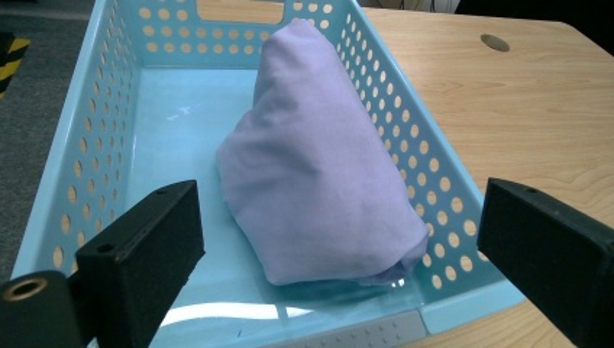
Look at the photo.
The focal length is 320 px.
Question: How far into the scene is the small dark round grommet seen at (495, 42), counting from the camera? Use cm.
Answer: Approximately 49.7 cm

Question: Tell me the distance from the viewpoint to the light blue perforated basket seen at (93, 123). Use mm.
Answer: Approximately 175 mm

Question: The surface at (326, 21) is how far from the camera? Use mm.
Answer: Approximately 315 mm

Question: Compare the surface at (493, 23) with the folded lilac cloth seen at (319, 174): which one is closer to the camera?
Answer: The folded lilac cloth seen at (319, 174)

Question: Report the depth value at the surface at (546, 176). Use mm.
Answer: Approximately 324 mm

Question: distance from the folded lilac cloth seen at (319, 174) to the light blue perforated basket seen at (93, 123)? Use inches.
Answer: Approximately 5.1 in

